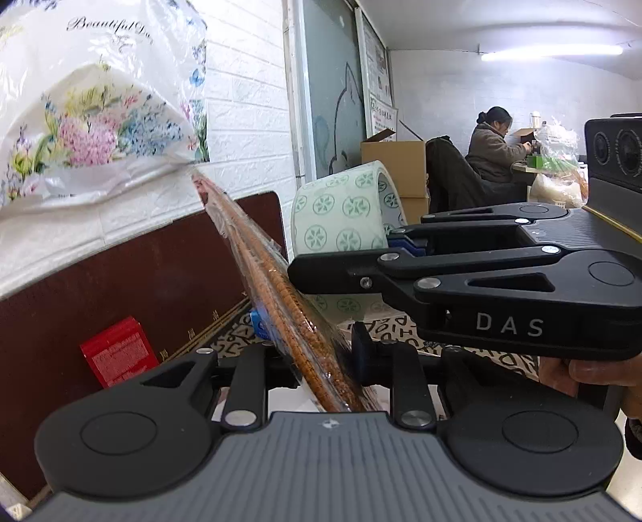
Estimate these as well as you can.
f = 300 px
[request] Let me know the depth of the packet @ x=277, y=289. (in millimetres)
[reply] 118
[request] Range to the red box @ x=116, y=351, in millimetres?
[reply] 316
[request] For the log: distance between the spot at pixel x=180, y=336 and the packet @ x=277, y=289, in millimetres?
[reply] 462
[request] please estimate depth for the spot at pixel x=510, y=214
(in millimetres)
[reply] 130
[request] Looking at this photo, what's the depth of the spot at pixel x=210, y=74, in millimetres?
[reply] 536
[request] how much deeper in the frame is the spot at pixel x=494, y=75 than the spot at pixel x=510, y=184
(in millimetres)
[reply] 418
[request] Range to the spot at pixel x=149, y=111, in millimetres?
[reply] 345
